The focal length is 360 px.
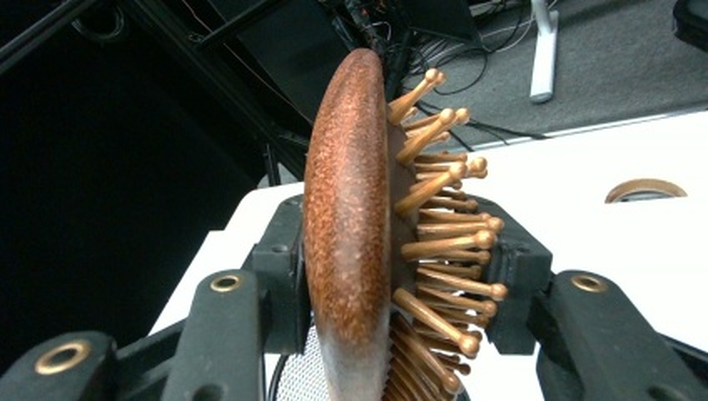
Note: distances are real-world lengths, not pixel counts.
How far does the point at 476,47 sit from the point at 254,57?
3.082 ft

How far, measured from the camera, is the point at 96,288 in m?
1.085

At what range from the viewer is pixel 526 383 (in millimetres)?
223

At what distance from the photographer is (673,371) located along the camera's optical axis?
0.050m

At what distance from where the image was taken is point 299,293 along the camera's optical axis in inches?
3.04

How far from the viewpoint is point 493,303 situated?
7.8cm

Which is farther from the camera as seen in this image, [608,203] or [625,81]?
[625,81]

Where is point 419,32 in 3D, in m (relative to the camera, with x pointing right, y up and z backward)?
(0.327, 0.822, -1.780)

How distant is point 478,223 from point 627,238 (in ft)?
0.728

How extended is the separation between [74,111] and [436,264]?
1299mm

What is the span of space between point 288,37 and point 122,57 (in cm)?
56.5

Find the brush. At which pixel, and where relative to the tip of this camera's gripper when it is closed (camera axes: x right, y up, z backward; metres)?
(349, 191), offset (-0.009, 0.008, 0.048)

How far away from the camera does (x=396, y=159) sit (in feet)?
0.283

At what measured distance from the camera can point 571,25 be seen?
136.0 centimetres

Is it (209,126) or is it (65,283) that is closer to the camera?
(65,283)

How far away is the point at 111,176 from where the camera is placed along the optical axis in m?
1.122

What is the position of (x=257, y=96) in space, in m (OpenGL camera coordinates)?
(-0.378, 0.411, -1.436)

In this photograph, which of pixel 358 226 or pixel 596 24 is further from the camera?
pixel 596 24
